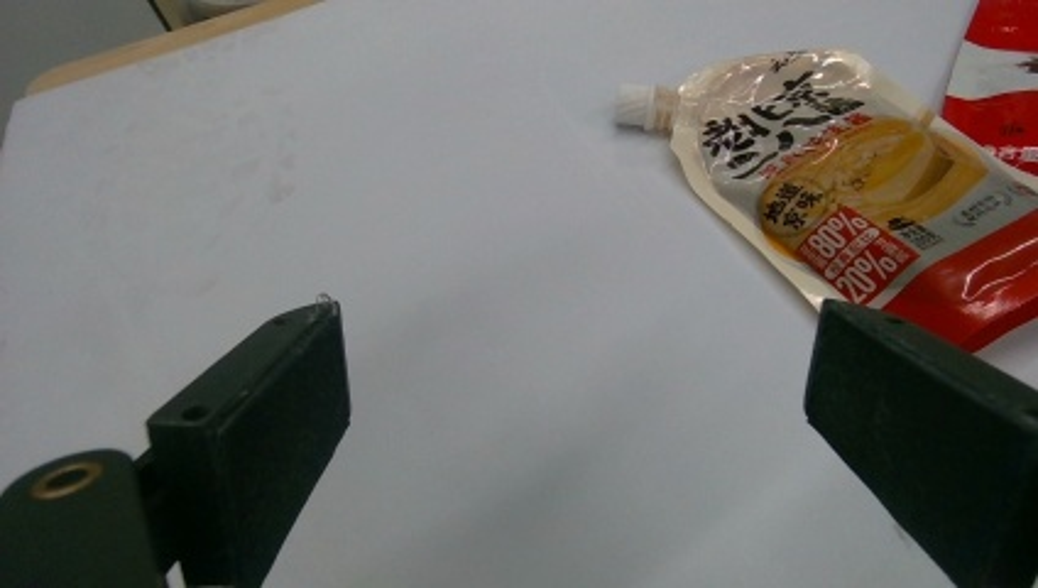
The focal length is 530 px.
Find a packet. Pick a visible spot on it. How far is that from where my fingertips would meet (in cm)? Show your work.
Where the fingertips would meet: at (564, 329), depth ≈ 11.4 cm
Packet: at (877, 207), depth ≈ 17.6 cm
Ahead = object depth − fingertip depth = 17.6 − 11.4 = 6.2 cm
Right of the fingertips ≈ 11.0 cm
Down from the fingertips ≈ -3.6 cm
Total distance = √(ahead² + right² + down²) = √(6.2² + 11.0² + (-3.6)²) = 13.1 cm
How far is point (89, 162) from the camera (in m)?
0.271
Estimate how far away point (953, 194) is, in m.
0.169
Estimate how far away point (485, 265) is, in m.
0.205
